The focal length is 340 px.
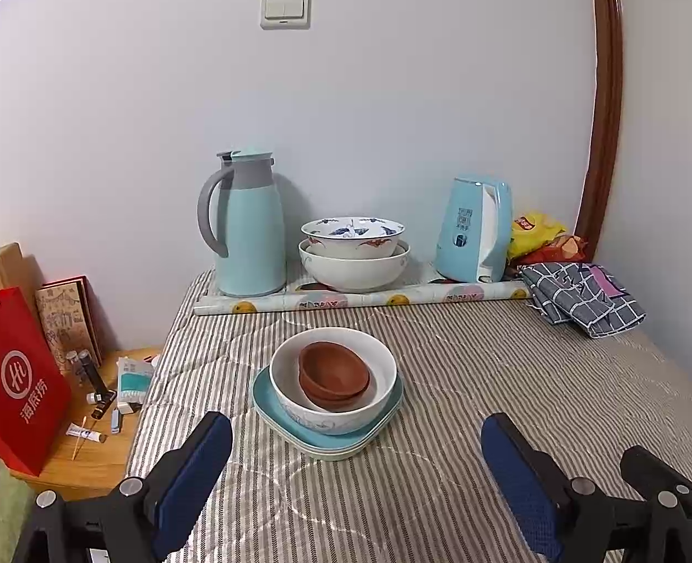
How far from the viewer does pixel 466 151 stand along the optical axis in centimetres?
66.2

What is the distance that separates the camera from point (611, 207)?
69.8cm

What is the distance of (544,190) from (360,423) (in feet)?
2.496

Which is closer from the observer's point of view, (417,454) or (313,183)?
(417,454)

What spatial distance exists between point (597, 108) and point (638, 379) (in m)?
0.704

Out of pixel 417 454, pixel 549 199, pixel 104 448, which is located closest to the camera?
pixel 417 454

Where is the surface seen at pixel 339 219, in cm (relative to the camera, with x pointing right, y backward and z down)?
(-1.2, -66.8, -12.4)

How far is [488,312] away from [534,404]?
21.5 cm

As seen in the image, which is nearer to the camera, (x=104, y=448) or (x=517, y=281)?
(x=104, y=448)

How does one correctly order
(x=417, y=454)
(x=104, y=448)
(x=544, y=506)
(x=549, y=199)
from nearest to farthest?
(x=544, y=506)
(x=417, y=454)
(x=104, y=448)
(x=549, y=199)

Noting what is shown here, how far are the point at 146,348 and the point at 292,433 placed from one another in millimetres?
598

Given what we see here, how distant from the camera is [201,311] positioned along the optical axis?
506 mm

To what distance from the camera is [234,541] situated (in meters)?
0.211

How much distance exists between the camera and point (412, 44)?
543 millimetres

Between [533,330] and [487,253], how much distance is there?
0.534 ft

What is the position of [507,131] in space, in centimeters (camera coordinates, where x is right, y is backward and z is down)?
(35.9, -65.5, -35.1)

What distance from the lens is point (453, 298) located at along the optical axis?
564mm

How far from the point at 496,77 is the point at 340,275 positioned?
562 mm

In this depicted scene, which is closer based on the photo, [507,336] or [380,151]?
[507,336]

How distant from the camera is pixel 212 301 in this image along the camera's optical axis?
52.0cm

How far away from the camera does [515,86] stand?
1.993ft

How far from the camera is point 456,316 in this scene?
538 millimetres

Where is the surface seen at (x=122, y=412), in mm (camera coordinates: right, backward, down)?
(-426, -502, 230)
